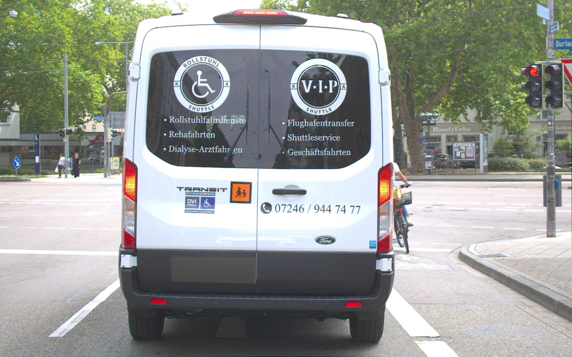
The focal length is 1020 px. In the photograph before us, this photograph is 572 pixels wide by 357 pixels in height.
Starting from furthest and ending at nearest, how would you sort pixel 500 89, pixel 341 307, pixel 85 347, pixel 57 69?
pixel 57 69 → pixel 500 89 → pixel 85 347 → pixel 341 307

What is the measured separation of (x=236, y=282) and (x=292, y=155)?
952 mm

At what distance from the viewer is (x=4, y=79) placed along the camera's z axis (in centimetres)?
7961

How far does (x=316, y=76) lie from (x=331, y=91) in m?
0.15

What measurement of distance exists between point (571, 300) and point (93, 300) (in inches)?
190

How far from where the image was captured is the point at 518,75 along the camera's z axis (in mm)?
70548

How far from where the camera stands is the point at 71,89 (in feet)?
259

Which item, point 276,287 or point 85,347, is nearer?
point 276,287

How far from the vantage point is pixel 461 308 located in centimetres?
1023

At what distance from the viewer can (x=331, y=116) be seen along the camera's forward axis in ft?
23.5

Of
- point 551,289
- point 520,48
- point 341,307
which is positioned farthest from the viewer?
point 520,48

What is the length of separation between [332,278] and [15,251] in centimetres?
1070

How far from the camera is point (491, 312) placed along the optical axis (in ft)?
32.9

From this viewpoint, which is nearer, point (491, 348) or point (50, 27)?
point (491, 348)

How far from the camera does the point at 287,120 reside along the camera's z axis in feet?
23.2

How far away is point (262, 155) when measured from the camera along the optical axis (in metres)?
7.12

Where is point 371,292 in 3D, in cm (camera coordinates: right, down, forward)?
(61, 82, 710)

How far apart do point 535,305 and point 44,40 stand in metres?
70.9

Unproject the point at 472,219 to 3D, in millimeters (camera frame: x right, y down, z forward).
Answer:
(4311, 1006, 23385)

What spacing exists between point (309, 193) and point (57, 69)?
238 feet

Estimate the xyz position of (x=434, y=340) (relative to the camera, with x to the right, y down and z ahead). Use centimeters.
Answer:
(124, 136, 842)

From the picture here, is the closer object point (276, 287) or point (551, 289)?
point (276, 287)

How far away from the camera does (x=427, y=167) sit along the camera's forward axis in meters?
65.4
